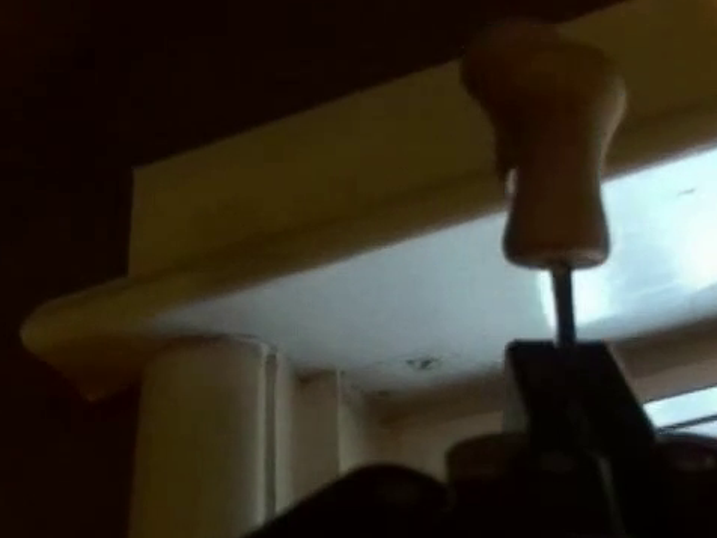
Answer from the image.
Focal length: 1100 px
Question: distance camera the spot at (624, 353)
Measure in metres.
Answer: 0.379 metres.

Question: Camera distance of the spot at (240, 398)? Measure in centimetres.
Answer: 35.1 centimetres.

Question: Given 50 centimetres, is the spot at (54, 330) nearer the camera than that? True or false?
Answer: True.

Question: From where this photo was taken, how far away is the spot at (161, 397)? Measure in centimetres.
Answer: 35.6 centimetres.

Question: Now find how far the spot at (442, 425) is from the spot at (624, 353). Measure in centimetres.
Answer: 7.0 centimetres.

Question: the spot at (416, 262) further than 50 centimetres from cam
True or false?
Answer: False.

